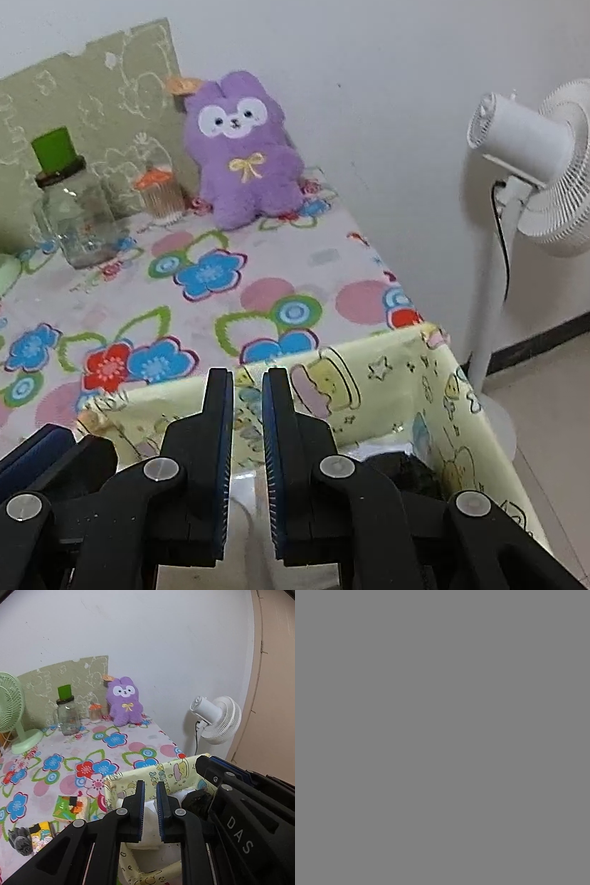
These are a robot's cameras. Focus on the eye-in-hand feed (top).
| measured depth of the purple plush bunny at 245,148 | 53.1 centimetres. |
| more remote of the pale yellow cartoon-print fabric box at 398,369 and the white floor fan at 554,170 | The white floor fan. |
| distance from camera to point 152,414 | 22.5 centimetres. |
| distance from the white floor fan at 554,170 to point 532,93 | 24.5 centimetres. |
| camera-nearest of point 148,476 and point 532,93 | Point 148,476. |
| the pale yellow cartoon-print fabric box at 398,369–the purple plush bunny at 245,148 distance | 39.1 centimetres. |
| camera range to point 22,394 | 37.2 centimetres. |
